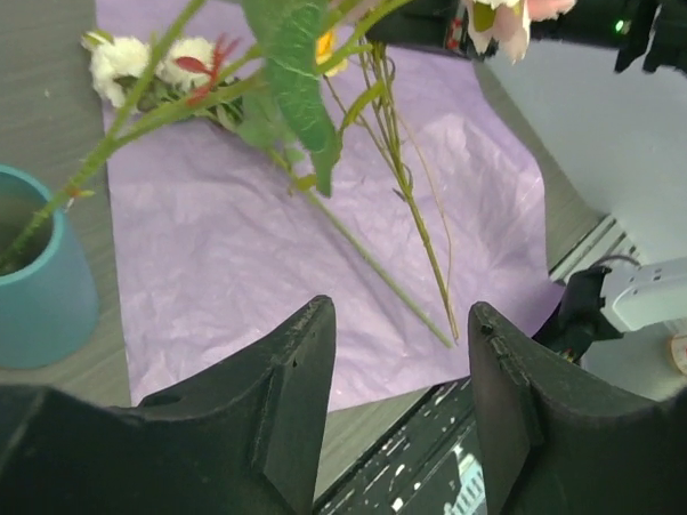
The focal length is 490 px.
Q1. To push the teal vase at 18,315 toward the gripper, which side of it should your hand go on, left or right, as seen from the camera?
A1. left

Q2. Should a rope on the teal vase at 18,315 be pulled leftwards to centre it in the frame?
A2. no

